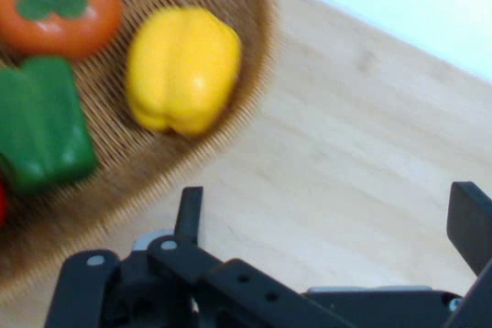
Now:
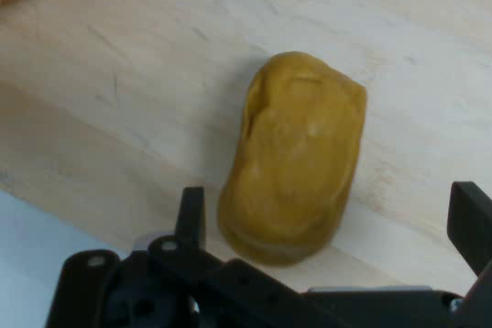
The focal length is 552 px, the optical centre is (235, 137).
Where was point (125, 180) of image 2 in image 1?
out of view
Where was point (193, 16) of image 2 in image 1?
hidden
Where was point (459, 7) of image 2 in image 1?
[364, 239]
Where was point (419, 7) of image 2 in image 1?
[338, 239]
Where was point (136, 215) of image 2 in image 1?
out of view
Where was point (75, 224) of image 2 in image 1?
out of view
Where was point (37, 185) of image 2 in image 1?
out of view
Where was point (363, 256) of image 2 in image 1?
out of view
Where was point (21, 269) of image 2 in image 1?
out of view
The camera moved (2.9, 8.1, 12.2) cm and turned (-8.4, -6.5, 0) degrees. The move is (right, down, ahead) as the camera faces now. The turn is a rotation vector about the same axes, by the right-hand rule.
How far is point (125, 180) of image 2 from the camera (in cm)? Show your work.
Match in image 1: out of view, so can't triangulate
Estimated depth ≈ 25.3 cm
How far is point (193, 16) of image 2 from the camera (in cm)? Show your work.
Match in image 1: hidden, so can't triangulate
Estimated depth ≈ 27.1 cm
